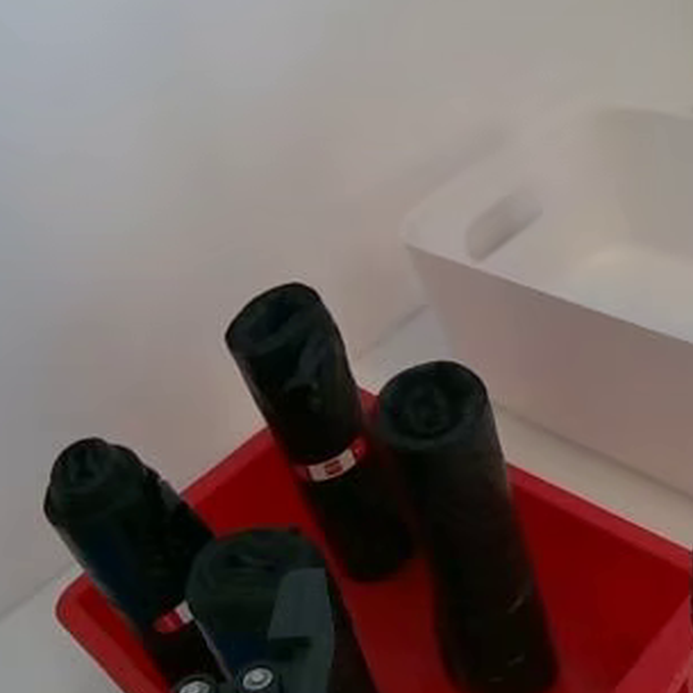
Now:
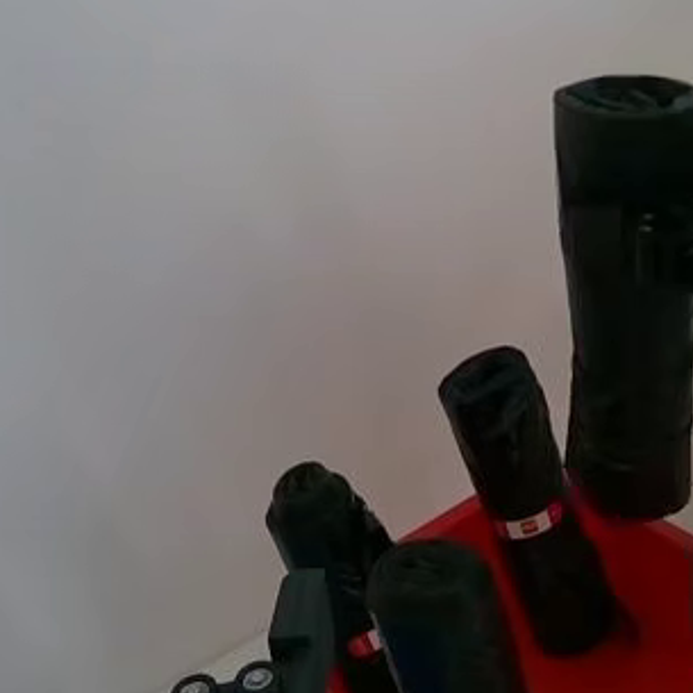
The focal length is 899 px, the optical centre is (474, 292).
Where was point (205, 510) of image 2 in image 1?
out of view
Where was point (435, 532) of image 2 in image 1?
[219, 482]
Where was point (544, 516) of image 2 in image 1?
[347, 455]
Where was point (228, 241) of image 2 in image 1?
out of view
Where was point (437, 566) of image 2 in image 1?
[265, 562]
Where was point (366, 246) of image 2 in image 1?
[117, 167]
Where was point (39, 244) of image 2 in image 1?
out of view
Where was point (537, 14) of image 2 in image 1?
out of view
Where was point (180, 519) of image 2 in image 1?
out of view
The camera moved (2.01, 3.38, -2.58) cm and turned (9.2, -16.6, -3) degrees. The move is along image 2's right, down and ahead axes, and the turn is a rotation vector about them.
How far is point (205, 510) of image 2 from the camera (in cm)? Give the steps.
In image 1: out of view, so can't triangulate
Depth by eye ≈ 50.4 cm
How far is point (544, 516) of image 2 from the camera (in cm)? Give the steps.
In image 1: (347, 455)
Lens distortion: small
Corrected for the turn = (347, 455) rotated by (-9.2, 16.6, 3) degrees = (597, 611)
Disparity in y = 611 - 516 = 95 px
Pixels from centre = 611 - 292 = 319 px
Depth = (focal length * move down - pixels from centre * move ahead) / disparity = (899 * 3.38 - 319 * (-2.58)) / 95 = (3038.62 - (-823.02)) / 95 = 3861.64 / 95 = 40.6 cm
